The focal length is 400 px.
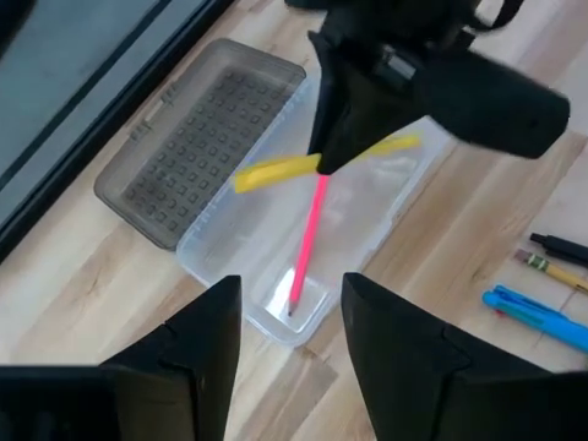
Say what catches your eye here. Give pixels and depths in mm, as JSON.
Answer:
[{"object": "supply box", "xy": [354, 214], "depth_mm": 342}]

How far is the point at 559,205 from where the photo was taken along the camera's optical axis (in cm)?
31.1

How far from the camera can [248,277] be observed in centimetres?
34.0

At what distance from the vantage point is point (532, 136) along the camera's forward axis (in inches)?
6.74

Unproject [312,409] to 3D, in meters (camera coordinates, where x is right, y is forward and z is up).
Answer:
(0.014, 0.293, -0.140)

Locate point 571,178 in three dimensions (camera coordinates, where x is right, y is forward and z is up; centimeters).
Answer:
(20.8, 31.7, 3.2)

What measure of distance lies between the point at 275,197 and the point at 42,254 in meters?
0.27

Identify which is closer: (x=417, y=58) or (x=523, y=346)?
(x=417, y=58)

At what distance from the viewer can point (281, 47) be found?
0.44 meters

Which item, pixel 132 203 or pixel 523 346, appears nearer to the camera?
pixel 523 346

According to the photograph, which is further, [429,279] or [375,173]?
[375,173]

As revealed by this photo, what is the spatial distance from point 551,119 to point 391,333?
0.462 ft

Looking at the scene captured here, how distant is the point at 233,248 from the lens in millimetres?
354

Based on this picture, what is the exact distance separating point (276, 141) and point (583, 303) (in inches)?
10.25

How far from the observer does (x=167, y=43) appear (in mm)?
464

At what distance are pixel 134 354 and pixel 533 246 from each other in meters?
0.31

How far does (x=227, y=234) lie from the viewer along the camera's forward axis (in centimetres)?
36.0

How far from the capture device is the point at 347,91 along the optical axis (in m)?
0.23
